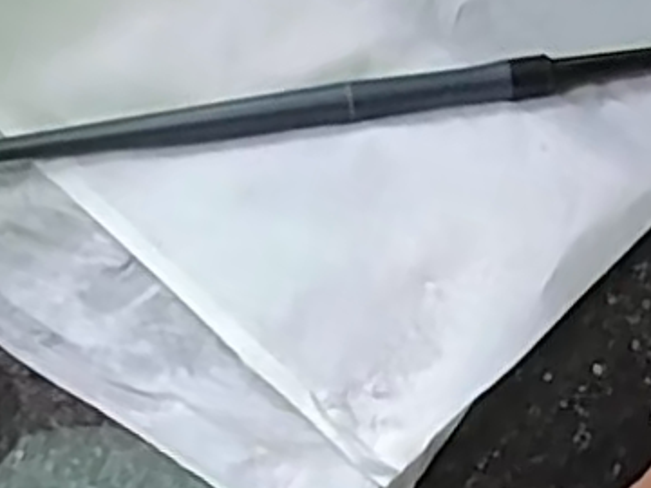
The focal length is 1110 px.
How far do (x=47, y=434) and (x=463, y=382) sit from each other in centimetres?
8.7

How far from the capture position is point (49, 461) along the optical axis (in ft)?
0.77

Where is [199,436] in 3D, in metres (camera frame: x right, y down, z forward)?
(-0.025, 0.039, 0.229)

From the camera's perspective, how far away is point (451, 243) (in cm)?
23.8

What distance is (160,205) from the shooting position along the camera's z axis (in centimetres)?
25.3

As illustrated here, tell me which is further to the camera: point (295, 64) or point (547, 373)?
point (295, 64)

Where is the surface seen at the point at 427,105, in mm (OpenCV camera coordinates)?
(23, -31, 254)

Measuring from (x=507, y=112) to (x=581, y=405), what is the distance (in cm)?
7.0

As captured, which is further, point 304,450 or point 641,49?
point 641,49

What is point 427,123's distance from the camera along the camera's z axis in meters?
0.25

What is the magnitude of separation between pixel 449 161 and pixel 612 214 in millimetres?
38

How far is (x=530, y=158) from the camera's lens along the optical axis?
0.804 feet

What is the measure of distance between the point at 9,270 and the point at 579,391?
127 millimetres

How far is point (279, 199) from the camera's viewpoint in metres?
0.25

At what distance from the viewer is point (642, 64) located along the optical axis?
0.25 m

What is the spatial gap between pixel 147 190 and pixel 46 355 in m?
0.04

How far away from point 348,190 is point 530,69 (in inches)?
1.98

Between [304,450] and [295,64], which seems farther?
[295,64]

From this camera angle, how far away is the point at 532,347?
0.741 ft

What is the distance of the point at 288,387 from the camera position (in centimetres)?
22.7

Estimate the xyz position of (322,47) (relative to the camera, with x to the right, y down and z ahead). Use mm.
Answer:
(0, -45, 264)
